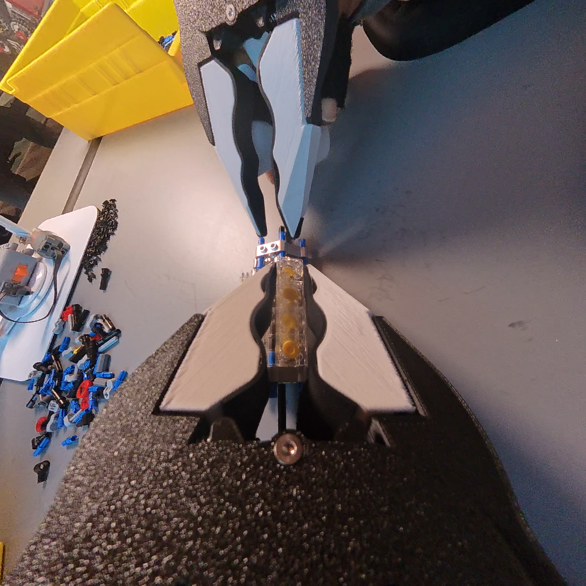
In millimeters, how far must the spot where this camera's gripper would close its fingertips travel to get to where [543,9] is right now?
248

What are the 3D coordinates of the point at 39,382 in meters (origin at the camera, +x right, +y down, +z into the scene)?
(-0.259, 0.091, 0.251)

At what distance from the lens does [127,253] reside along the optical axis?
273mm

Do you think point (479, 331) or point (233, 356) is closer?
point (233, 356)

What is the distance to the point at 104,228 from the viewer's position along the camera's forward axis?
1.003 feet

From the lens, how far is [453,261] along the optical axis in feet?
0.464

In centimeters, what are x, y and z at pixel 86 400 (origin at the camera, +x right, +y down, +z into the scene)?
(-18.4, 9.6, 21.9)

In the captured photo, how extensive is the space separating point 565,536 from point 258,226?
0.684 feet

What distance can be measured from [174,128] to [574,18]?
1.230ft

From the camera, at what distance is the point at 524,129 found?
0.487ft

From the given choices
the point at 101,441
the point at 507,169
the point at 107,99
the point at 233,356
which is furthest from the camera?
the point at 107,99

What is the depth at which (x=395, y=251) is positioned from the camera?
15.7 centimetres

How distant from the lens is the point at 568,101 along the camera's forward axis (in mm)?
144

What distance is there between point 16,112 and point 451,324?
8.305 ft

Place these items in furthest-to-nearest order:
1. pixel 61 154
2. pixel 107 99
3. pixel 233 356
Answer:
pixel 61 154 > pixel 107 99 > pixel 233 356

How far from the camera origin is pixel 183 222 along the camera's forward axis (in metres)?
0.251

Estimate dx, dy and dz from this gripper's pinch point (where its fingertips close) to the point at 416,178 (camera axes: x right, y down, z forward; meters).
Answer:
(0.083, -0.063, 0.014)

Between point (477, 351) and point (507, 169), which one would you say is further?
point (507, 169)

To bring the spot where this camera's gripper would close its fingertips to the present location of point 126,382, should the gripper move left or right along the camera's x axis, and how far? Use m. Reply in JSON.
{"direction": "left", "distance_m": 0.048}

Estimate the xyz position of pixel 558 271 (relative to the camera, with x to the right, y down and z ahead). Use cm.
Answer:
(13.1, -1.1, 12.1)

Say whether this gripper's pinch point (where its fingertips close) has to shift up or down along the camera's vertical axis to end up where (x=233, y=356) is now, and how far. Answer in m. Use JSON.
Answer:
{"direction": "down", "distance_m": 0.035}

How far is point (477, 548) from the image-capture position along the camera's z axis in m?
0.040

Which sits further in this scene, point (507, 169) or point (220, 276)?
point (220, 276)

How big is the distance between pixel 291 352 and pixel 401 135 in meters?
0.176

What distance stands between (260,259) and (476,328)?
13.0cm

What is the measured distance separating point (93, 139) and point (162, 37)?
205mm

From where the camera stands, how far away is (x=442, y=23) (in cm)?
18.2
